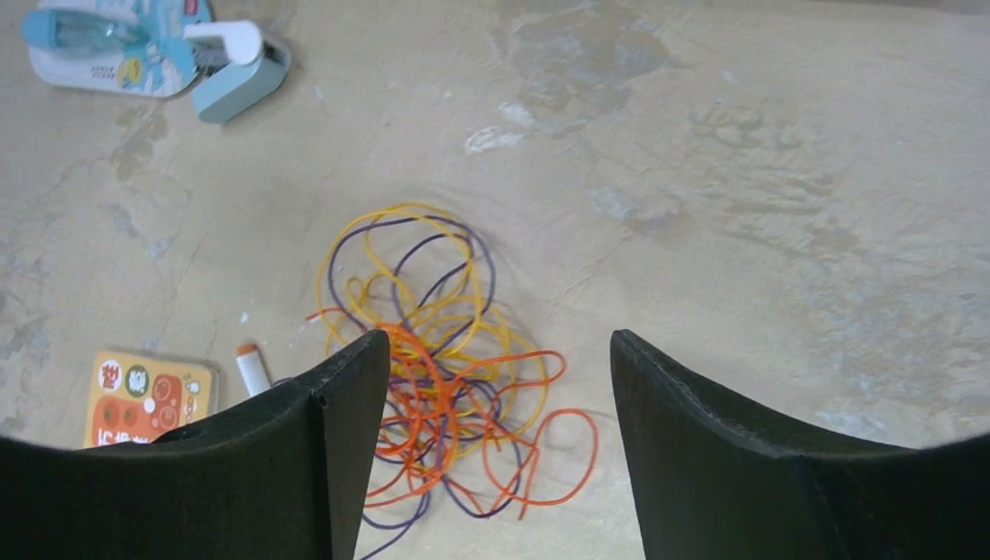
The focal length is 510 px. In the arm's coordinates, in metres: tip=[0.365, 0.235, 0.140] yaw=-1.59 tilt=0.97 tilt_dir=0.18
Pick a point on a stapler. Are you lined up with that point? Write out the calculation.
Stapler: pixel (242, 57)
Going straight down, the gripper lands at: (568, 326)
Gap right in the picture ≈ -0.185 m
Gap up in the picture ≈ 0.157 m
Picture right, in the arm's axes = (cos(yaw), sin(yaw)) = (cos(-1.59), sin(-1.59)) = (-0.019, -1.000)
Picture up, in the arm's axes = (-sin(yaw), cos(yaw)) = (1.000, -0.019)
Move = gap right × picture right + gap up × picture up = -0.185 × (-0.019, -1.000) + 0.157 × (1.000, -0.019) = (0.161, 0.182) m
New position = tip + move = (0.365, 0.235) + (0.161, 0.182) = (0.526, 0.417) m
Length of the move = √(0.161² + 0.182²) = 0.243 m
Lined up (within 0.02 m)? 0.243 ≥ 0.02, so no
